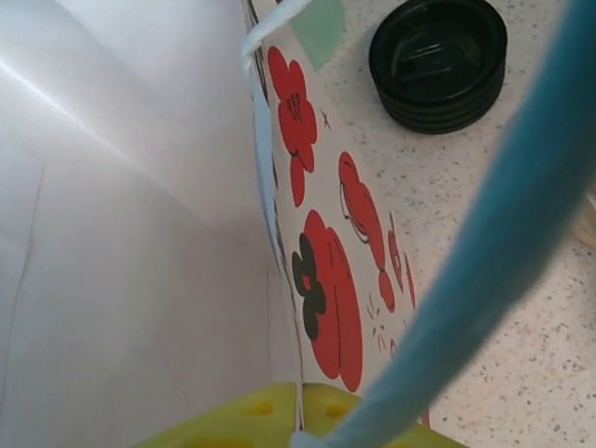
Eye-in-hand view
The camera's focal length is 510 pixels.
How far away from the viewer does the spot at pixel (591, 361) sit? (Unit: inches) About 11.9 in from the camera.
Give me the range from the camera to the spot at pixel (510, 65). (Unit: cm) It's roughly 36.9 cm from the lens.
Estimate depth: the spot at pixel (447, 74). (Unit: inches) 13.6 in, roughly.
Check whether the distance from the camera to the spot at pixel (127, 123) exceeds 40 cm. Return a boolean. False
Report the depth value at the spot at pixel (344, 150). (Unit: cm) Its depth is about 21.4 cm.
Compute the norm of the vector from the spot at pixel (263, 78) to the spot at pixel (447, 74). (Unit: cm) About 24.6 cm, straight-line.
